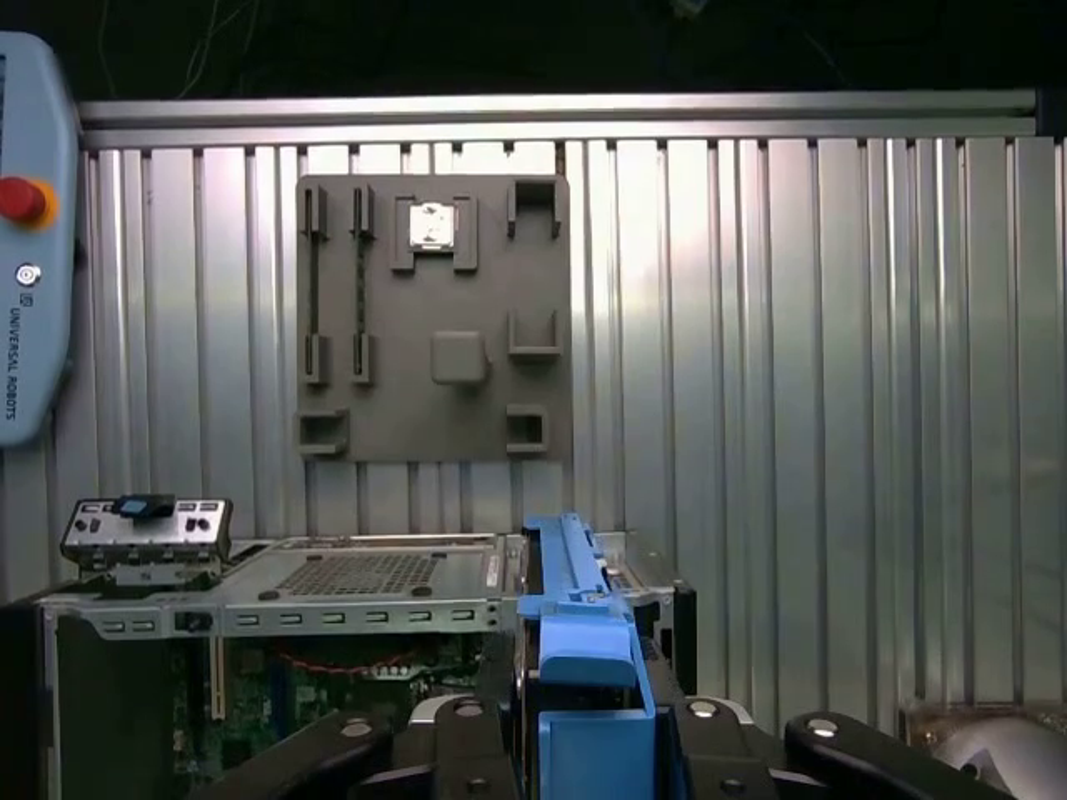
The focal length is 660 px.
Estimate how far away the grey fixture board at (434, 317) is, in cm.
49.9
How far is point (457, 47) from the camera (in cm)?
133.5
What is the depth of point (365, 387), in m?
0.50
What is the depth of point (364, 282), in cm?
49.6
